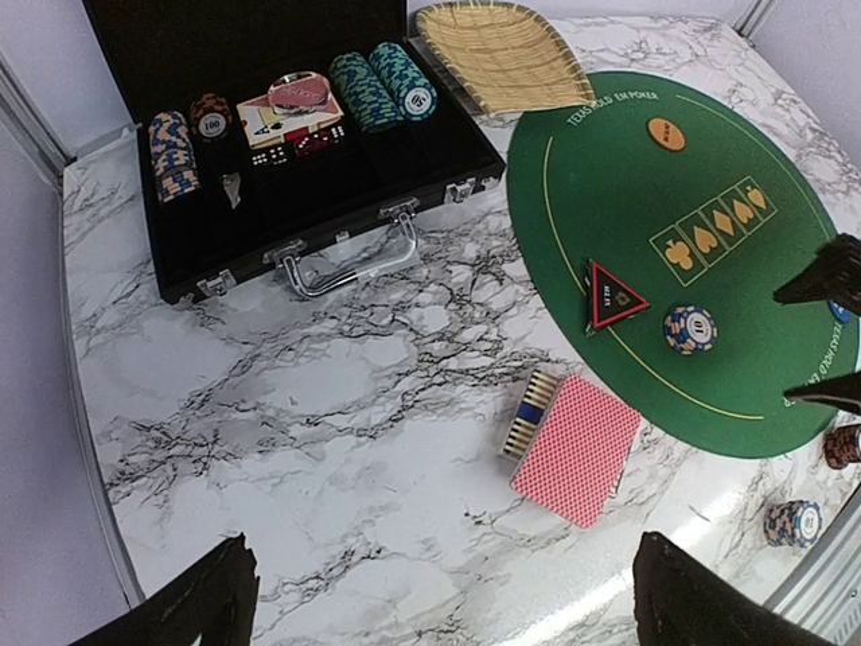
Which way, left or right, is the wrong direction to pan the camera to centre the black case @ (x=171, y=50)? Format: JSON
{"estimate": "right"}
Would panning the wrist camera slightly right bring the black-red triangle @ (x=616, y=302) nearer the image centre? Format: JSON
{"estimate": "yes"}
